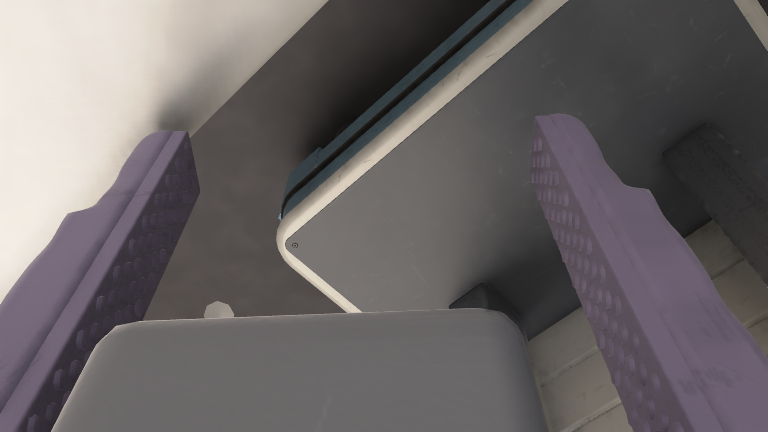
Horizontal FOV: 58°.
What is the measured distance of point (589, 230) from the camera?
12.1cm

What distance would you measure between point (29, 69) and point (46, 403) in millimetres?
95

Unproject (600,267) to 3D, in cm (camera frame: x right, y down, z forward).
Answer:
(3.5, 0.8, 11.4)

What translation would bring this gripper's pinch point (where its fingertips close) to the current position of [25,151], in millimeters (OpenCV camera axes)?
(-82, -1, 1)

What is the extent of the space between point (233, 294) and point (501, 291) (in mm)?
472

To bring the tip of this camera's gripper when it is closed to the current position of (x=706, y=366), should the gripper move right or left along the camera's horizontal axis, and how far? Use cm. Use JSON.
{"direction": "right", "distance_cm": 4.6}

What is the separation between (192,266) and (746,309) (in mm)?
769

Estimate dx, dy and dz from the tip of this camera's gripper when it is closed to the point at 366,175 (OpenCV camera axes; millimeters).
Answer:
(-14, -29, 588)

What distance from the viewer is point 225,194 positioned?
1.02 m

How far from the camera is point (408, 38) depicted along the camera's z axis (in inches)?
35.56

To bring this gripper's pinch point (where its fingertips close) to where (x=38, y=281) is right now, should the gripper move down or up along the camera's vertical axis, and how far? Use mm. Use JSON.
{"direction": "down", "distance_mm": 25}

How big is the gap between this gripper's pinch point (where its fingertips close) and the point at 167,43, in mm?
51

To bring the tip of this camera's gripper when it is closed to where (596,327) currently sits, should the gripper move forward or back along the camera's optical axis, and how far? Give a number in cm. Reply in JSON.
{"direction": "back", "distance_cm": 4.9}

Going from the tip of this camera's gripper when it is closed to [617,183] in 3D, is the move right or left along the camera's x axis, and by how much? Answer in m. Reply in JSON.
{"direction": "right", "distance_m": 0.049}

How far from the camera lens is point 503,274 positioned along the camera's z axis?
32.48 inches

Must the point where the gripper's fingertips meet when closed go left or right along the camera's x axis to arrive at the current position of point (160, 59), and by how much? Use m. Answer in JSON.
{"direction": "left", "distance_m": 0.046}

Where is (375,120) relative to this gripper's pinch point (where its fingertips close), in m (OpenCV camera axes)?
(-0.005, -0.094, 0.622)

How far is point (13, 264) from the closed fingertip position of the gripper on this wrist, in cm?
10.1

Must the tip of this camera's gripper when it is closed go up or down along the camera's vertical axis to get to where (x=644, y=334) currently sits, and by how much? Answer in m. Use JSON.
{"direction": "down", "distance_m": 0.031}

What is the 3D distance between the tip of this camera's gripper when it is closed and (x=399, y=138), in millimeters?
572
